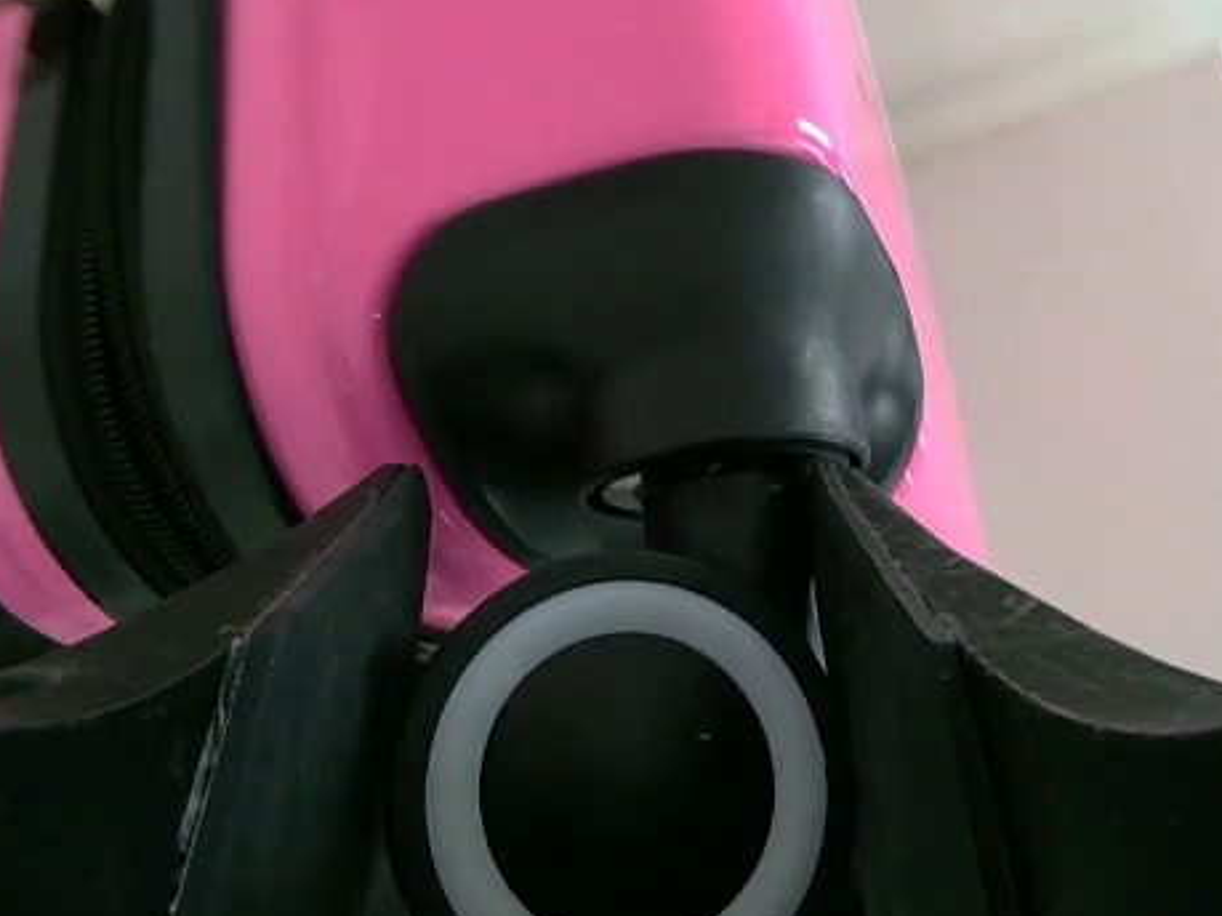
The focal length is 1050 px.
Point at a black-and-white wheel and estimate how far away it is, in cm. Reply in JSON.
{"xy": [618, 816], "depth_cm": 11.3}
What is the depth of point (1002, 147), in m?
0.95
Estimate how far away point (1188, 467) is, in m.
0.82
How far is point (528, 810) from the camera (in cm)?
11.3
